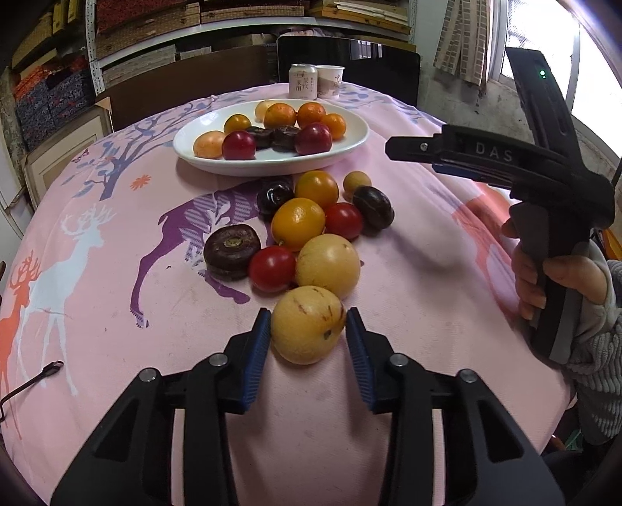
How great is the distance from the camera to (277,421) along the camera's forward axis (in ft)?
0.34

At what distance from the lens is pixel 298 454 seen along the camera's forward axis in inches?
3.57

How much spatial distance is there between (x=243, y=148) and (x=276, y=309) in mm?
184

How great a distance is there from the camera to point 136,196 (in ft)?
0.74

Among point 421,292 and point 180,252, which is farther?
point 180,252

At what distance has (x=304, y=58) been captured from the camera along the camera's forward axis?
2193 millimetres

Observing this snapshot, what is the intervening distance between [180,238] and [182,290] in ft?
0.18

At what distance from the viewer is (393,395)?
0.200 ft

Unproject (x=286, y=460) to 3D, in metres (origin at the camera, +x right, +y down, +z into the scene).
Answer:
(-0.010, 0.103, 0.088)

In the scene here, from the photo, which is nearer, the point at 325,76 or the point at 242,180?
the point at 242,180

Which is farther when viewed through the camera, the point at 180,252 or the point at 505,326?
the point at 180,252

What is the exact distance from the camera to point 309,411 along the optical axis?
107mm

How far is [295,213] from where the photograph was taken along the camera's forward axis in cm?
16.2

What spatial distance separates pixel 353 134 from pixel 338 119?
0.03 m

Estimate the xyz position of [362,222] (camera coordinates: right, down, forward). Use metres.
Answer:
(0.042, -0.026, 0.177)

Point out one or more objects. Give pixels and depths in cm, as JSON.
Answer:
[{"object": "white plate", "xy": [349, 149], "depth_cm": 21.9}, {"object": "pink counter", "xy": [428, 303], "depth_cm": 14.8}, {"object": "larger yellow fruit", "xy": [328, 265], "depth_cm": 13.1}]

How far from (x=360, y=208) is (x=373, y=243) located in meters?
0.03

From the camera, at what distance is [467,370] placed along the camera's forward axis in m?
0.06
